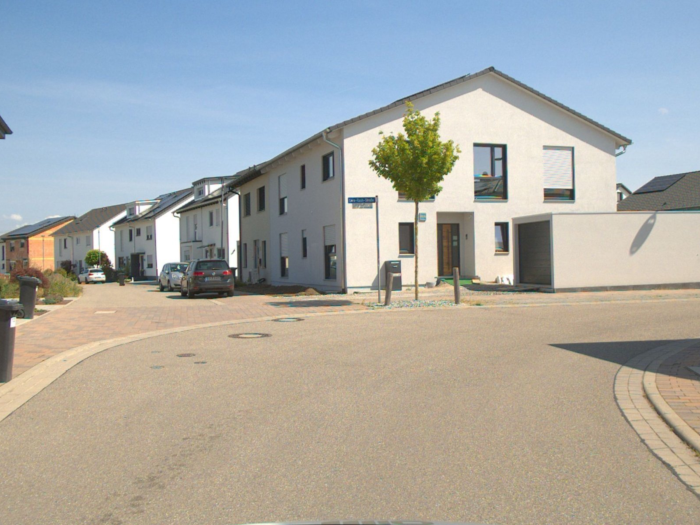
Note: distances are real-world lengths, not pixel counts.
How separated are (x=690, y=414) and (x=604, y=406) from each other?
0.81 metres

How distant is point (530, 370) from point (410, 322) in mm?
6121

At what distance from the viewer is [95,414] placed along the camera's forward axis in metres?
6.67

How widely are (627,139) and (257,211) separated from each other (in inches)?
788

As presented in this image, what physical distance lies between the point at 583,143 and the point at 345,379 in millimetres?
24838

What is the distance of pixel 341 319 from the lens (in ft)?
53.8

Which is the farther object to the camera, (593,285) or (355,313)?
(593,285)

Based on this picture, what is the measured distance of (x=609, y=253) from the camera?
24531 mm

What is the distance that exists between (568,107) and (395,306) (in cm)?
1556

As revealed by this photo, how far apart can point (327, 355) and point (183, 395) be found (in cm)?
337

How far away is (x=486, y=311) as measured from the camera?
17703mm

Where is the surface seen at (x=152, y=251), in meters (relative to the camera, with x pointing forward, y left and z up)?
(70.64, 19.81, 1.08)

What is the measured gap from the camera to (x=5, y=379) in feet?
27.2

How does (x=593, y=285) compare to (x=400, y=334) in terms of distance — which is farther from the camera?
(x=593, y=285)

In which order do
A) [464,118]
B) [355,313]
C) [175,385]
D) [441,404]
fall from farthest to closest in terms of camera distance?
[464,118] > [355,313] > [175,385] > [441,404]

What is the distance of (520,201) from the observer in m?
29.6

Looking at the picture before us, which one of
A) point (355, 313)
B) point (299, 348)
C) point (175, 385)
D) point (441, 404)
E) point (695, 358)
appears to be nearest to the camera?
point (441, 404)

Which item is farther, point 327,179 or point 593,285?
point 327,179

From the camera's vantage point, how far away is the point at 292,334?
13559 mm

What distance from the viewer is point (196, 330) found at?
14.3 m

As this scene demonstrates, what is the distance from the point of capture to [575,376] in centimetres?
902

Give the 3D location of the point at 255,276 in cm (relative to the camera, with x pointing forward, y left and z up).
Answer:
(3804, 508, -73)

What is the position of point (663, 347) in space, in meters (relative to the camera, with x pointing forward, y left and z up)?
(11.74, -5.18, -1.34)
